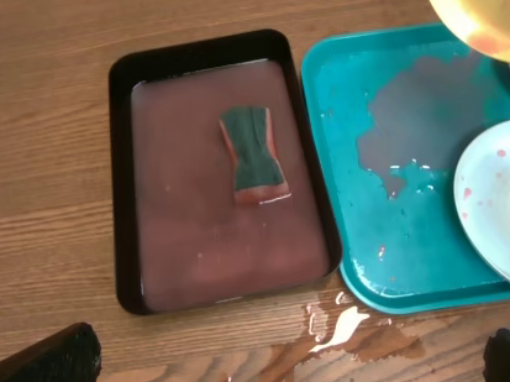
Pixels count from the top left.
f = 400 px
After a left-right mirror of this image, would the puddle sit in the right or left half?
left
Poking the sponge so it drifts toward the puddle: left or right side, as the camera sees it?
left
Picture a shutter sliding down over the image from the top. Which gets covered first: the puddle or the sponge?
the sponge
